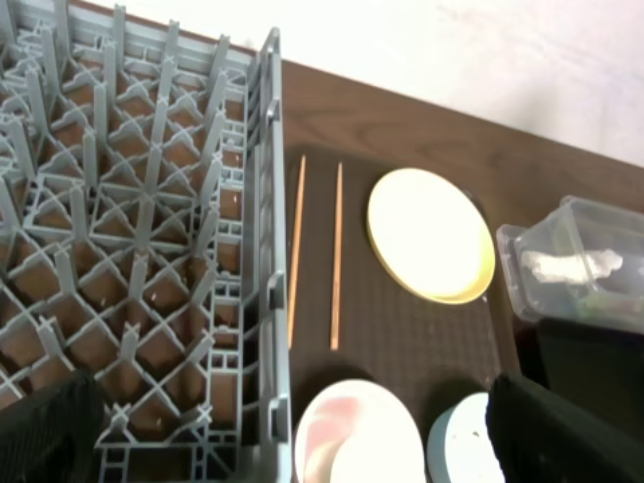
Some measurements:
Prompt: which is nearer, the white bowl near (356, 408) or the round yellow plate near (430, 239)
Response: the white bowl

